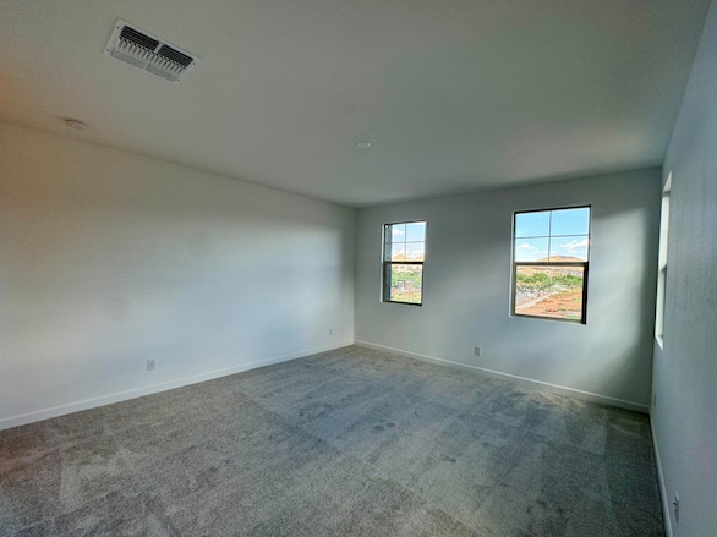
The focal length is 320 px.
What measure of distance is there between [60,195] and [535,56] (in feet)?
12.4

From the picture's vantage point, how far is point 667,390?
2109 millimetres

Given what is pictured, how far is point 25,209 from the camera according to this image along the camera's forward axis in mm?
2649

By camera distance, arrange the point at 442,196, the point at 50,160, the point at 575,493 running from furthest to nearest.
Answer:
the point at 442,196
the point at 50,160
the point at 575,493

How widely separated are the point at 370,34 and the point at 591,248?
332 cm

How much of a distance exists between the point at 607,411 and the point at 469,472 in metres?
2.04

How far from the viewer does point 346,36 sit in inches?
61.5

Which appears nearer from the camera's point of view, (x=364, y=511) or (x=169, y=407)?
(x=364, y=511)

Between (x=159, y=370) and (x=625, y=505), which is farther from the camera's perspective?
(x=159, y=370)

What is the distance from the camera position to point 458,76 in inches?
73.1

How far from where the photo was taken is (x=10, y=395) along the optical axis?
256 centimetres

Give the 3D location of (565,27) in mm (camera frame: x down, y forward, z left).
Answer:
(-1080, 1474, -931)

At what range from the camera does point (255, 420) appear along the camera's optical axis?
2798mm

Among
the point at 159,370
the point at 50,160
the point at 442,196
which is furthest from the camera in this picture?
the point at 442,196

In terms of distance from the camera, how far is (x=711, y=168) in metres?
1.29

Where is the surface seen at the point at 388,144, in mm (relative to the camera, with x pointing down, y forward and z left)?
(-1101, 2876, -264)

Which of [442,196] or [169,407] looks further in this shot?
[442,196]

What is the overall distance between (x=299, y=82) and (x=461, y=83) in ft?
3.20

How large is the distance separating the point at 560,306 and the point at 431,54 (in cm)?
331

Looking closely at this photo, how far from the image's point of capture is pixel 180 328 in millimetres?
3572

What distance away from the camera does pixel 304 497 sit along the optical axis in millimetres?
1873

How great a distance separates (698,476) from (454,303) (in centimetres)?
333

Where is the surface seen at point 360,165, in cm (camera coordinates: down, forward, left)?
(-110, 345, -1)
